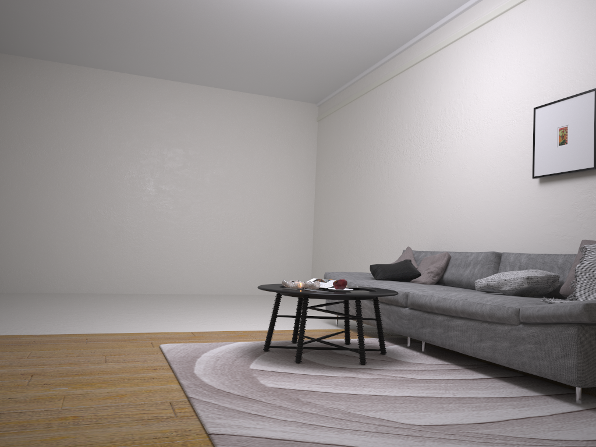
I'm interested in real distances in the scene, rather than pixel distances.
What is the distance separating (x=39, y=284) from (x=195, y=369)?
207 inches

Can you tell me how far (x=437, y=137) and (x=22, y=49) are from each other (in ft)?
18.0

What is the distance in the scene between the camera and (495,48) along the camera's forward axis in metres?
4.73

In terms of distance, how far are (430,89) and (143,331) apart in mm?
3833

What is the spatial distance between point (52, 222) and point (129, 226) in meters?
1.00

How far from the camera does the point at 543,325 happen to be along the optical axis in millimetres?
2580

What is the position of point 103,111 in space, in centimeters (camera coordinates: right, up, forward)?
(-310, 162, 743)

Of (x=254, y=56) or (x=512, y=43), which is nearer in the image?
(x=512, y=43)

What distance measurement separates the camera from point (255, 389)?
2.47 m

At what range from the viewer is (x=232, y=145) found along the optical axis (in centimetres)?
813

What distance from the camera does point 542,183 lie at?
162 inches

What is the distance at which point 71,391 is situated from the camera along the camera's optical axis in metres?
2.35

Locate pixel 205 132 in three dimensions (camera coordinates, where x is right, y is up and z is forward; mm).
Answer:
(-1747, 1409, 7979)

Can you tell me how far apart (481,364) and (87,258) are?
5.88 meters

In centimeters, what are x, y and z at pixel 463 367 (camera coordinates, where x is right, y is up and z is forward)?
(89, -88, 317)

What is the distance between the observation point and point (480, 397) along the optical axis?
2.48 metres

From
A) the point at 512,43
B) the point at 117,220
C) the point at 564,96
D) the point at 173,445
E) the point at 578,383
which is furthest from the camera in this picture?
the point at 117,220

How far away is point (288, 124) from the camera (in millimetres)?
8508

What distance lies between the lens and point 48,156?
7132 millimetres

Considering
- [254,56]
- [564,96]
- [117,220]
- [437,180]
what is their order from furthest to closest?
[117,220] → [254,56] → [437,180] → [564,96]

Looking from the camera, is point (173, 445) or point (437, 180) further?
point (437, 180)

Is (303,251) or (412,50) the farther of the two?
(303,251)

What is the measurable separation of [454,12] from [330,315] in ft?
11.4
